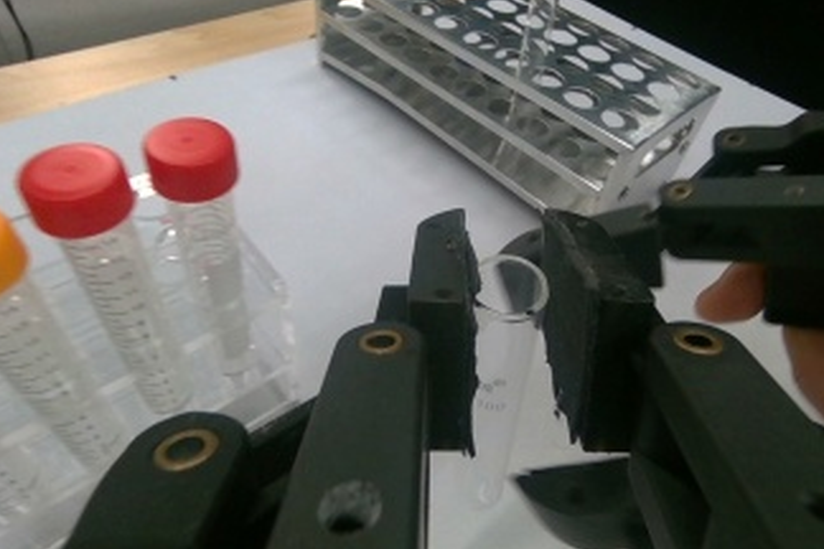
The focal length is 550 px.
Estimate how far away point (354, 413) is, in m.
0.060
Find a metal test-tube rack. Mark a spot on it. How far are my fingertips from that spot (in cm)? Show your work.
Where the fingertips would meet: pixel (496, 259), depth ≈ 11.2 cm
Metal test-tube rack: pixel (591, 115), depth ≈ 27.0 cm
Forward = object depth − fingertip depth = 27.0 − 11.2 = 15.8 cm
Right of the fingertips ≈ 6.0 cm
Down from the fingertips ≈ -6.7 cm
Total distance = √(forward² + right² + down²) = √(15.8² + 6.0² + (-6.7)²) = 18.2 cm
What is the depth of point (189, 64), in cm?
42.0
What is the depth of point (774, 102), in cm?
46.6
